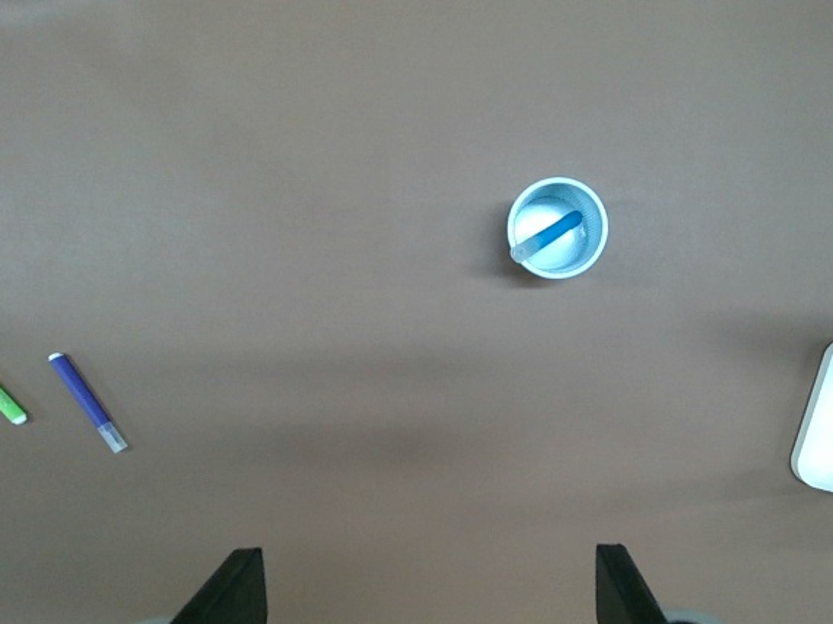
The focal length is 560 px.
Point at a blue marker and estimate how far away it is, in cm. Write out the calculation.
Position in the image: (60, 362)
Opposite edges: (53, 353), (121, 449)
Size in the image = sqrt((121 - 53)**2 + (449 - 353)**2) = 118 px
True size ~ 13.2 cm
Depth = focal length * true size / size in the image = 560 * 13.2 / 118 = 62.6 cm
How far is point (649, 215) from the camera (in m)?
0.59
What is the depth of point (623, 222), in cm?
59.2
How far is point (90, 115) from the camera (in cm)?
60.4
